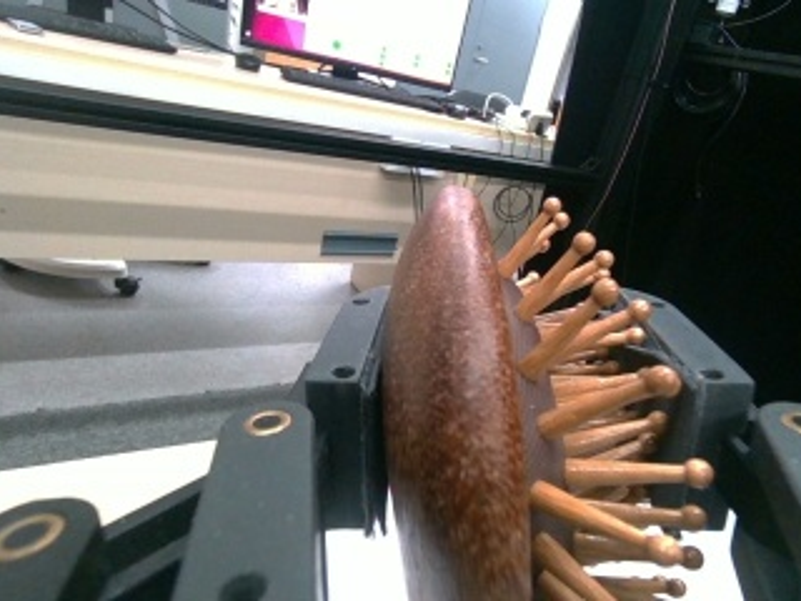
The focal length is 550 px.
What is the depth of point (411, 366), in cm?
7.8
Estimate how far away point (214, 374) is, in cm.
140.7
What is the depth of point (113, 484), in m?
0.322
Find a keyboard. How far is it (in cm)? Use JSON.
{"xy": [128, 33], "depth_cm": 123.7}
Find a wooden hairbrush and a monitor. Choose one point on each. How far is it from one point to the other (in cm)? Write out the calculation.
Wooden hairbrush: at (476, 369), depth ≈ 7.3 cm
Monitor: at (386, 38), depth ≈ 152.4 cm
Gap in the image plane ≈ 76.8 cm
Depth gap = 152.4 − 7.3 = 145.1 cm
Straight-line distance = √(gap in the image plane² + depth gap²) = √(76.8² + 145.1²) = 164.2 cm
